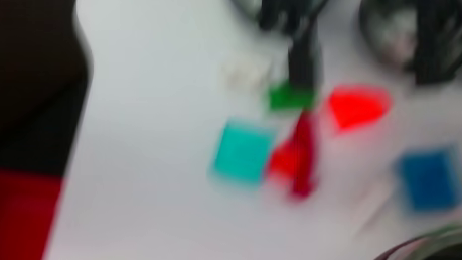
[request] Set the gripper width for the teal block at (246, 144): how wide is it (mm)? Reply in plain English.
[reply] Width-wise, the teal block at (246, 144) comes in at 29 millimetres.
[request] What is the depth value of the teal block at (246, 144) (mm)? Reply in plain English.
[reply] The camera sees the teal block at (246, 144) at a depth of 359 millimetres.
